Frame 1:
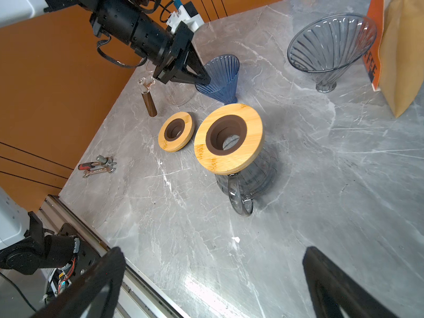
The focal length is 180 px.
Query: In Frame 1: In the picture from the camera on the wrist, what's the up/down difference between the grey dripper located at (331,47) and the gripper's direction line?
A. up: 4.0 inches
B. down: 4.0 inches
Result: A
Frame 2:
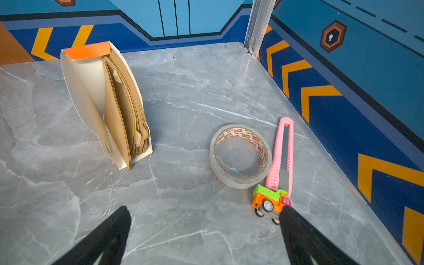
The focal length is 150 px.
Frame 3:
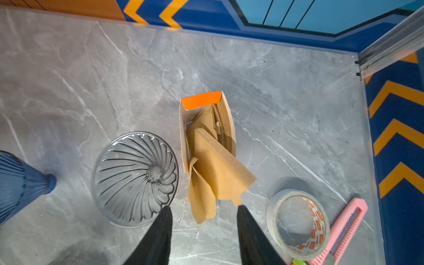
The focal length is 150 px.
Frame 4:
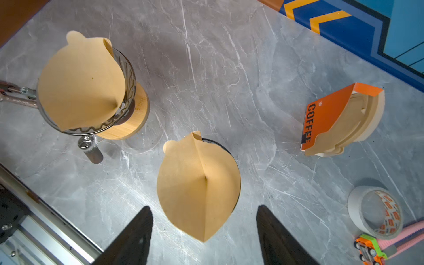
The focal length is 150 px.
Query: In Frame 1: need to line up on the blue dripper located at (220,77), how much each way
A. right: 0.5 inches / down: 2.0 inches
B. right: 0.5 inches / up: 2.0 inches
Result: B
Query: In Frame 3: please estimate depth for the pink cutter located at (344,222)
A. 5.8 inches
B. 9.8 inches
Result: B
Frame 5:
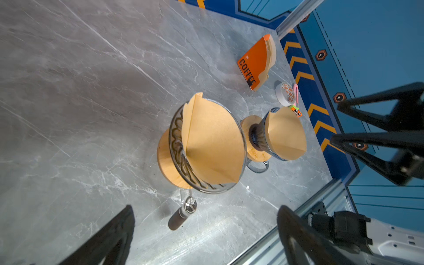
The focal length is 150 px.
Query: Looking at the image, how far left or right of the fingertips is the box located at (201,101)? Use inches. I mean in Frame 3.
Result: Left: 0.2 inches.
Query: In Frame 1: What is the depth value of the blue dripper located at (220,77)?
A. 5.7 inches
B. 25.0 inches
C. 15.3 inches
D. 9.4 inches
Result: C
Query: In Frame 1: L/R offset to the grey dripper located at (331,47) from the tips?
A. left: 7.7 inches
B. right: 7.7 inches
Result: B
